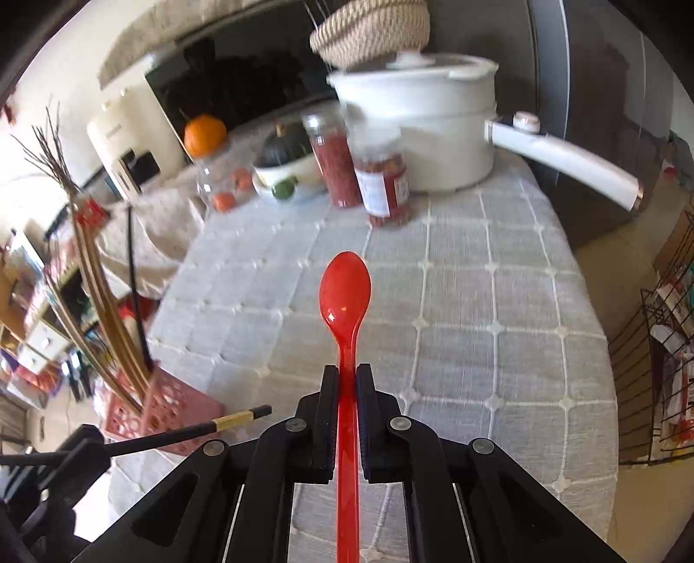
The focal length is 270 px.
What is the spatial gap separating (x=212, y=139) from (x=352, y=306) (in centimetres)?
42.3

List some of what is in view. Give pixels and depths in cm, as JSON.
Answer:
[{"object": "red plastic spoon", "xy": [345, 290], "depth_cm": 12.7}]

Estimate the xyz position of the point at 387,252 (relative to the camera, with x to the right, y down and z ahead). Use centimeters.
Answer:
(4.4, -5.9, 29.9)

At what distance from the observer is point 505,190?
11.93 inches

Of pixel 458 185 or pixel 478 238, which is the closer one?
pixel 478 238

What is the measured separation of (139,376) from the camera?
0.505ft

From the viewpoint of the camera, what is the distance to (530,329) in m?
0.205

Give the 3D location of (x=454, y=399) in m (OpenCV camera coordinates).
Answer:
(0.086, 0.077, 0.196)

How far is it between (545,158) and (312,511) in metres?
0.422

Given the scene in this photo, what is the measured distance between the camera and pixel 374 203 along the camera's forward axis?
289 mm

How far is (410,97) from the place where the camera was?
21.4 centimetres

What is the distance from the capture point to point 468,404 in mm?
190

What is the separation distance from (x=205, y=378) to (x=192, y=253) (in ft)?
0.832

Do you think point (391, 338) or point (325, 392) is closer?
point (325, 392)

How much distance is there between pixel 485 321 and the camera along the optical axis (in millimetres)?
224

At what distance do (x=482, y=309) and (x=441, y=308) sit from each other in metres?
0.041

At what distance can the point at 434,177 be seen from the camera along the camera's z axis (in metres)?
0.301

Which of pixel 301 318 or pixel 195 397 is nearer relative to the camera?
pixel 195 397
